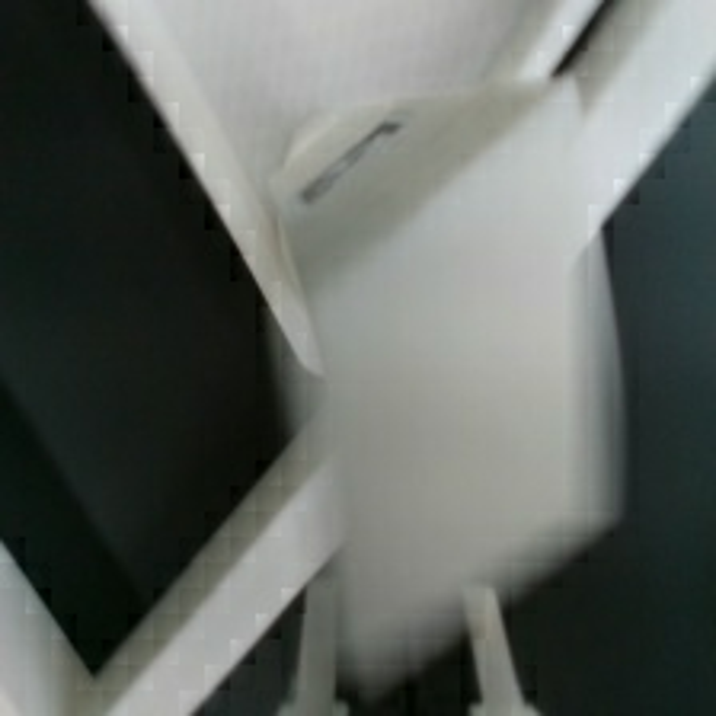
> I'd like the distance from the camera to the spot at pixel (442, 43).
18.5 cm or so.
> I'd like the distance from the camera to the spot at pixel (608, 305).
21.1 cm or so.
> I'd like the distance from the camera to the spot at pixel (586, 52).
17.4 cm or so.
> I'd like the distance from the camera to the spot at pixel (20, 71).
18.1 cm or so.
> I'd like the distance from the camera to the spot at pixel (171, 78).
18.3 cm or so.
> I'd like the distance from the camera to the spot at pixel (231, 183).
18.6 cm or so.
